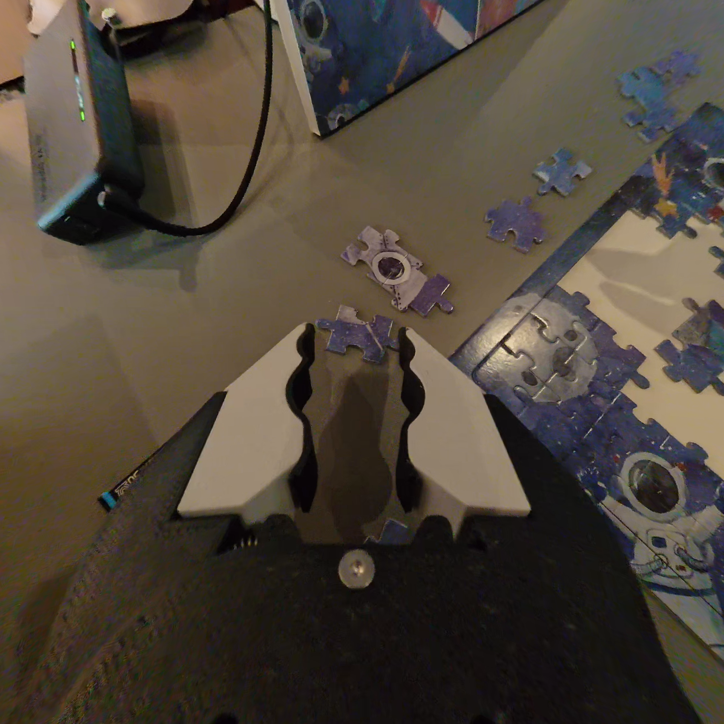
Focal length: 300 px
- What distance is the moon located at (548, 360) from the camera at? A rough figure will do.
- approx. 17 centimeters
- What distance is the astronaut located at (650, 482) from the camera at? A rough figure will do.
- approx. 15 centimeters
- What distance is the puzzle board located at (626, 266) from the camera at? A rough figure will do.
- approx. 19 centimeters
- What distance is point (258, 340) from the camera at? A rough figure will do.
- approx. 17 centimeters
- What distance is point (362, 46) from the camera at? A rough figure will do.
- approx. 18 centimeters
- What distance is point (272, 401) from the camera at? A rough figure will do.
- approx. 9 centimeters
